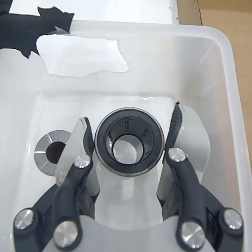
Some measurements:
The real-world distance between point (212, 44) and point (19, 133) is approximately 21.1 centimeters.
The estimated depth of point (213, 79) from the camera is 12.3 centimeters.
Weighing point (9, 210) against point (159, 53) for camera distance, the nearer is point (159, 53).
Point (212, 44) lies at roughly 11.8 centimeters from the camera.
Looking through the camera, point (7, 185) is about 18.1 centimeters away.
